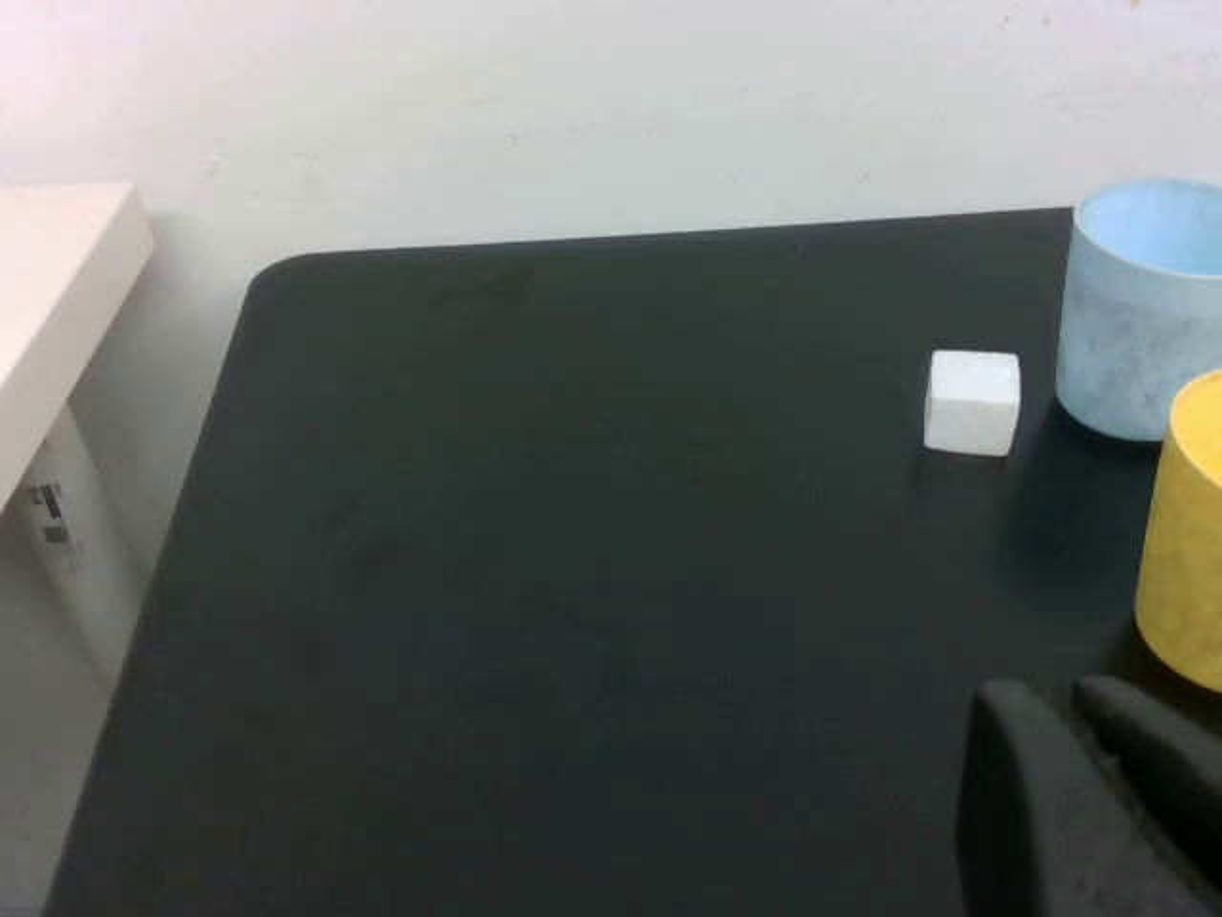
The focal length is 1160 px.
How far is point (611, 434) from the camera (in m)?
0.513
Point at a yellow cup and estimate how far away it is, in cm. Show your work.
Pixel: (1180, 562)
Edge pixels: (1179, 392), (1179, 671)
Size in the image = 671 - 392 = 279 px
Physical size: about 9.3 cm
Depth = focal length * physical size / size in the image = 1160 * 9.3 / 279 = 38.7 cm
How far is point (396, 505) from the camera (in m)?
0.481
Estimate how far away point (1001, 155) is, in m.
0.638
